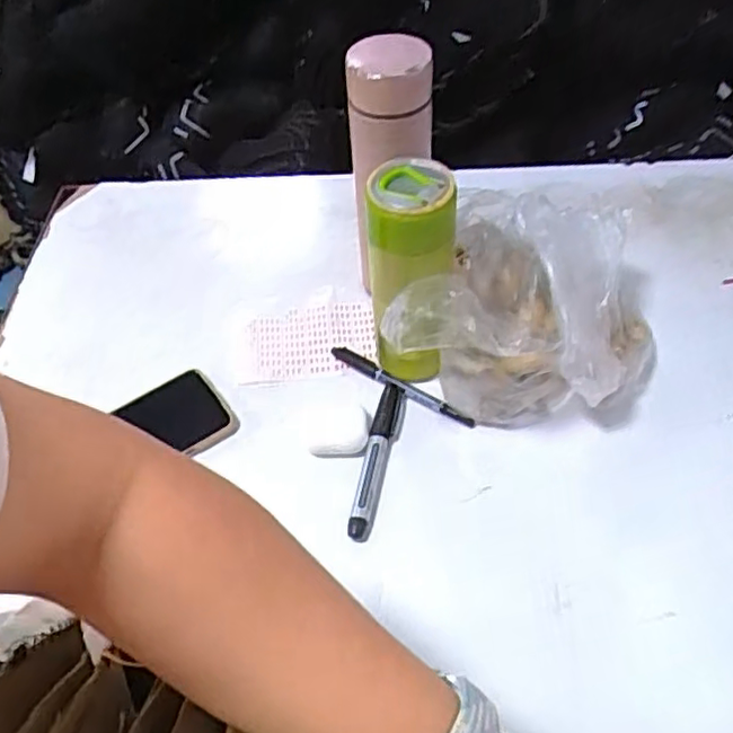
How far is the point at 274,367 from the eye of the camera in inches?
26.04

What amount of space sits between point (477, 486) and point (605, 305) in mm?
180

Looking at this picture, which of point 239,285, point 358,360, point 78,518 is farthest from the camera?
point 239,285

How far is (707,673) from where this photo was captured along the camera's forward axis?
46.4cm

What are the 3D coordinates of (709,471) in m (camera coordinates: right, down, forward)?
(0.266, 0.082, 0.550)

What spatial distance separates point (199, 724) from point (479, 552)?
0.852 feet

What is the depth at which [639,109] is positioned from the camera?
59.68 inches

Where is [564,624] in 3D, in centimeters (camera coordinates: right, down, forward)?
(13.7, 17.9, 49.4)

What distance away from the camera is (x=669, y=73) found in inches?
57.46

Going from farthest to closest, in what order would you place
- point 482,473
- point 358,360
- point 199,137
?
point 199,137, point 358,360, point 482,473

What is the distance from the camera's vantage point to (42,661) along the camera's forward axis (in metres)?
0.371

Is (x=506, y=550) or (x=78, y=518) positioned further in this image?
(x=506, y=550)

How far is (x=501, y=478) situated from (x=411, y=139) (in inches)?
10.95

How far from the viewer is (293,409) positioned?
0.601m

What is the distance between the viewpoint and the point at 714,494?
1.759ft

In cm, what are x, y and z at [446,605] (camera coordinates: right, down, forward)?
(5.7, 17.0, 50.6)

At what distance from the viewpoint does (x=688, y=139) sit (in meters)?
1.497

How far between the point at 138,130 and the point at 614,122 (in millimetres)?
1060

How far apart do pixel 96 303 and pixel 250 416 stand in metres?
0.300

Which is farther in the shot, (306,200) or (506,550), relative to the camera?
(306,200)

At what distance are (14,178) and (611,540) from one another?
1810 millimetres

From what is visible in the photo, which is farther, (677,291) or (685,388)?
(677,291)

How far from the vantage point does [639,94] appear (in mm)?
1482
